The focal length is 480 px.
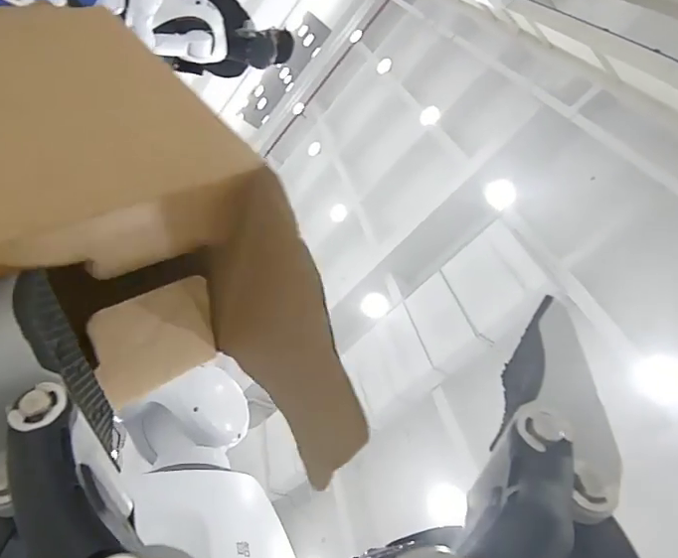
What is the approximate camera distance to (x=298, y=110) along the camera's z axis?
26.864ft

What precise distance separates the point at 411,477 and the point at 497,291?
1948 mm

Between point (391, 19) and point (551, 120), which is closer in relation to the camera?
point (551, 120)

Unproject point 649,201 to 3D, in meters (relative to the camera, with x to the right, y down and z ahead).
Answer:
(2.568, -0.647, 4.117)

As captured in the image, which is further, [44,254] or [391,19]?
[391,19]

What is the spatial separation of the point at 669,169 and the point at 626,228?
0.622 metres

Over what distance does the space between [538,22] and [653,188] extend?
2.404m

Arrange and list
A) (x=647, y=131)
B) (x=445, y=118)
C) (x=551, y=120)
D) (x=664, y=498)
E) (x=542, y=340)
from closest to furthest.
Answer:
(x=542, y=340) → (x=664, y=498) → (x=647, y=131) → (x=551, y=120) → (x=445, y=118)

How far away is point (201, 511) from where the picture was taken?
41.0cm

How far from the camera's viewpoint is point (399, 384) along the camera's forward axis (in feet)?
16.630

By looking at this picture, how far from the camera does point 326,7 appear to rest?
786.0 centimetres

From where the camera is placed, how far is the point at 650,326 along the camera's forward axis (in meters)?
3.599

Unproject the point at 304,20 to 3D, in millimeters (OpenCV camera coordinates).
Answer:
(-560, -4294, 7808)

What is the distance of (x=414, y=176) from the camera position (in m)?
6.108

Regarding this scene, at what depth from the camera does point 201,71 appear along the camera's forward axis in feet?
8.133

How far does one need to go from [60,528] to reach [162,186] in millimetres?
61

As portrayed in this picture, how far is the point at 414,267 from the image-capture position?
588.5 cm

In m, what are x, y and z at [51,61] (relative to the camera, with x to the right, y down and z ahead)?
(-0.068, -0.052, 0.105)

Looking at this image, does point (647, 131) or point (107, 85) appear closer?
point (107, 85)

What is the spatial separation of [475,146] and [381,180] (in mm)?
1312

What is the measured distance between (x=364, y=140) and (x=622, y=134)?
353.7 cm

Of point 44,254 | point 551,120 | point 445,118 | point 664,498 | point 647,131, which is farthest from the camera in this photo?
point 445,118

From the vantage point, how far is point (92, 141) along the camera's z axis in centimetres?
9.2
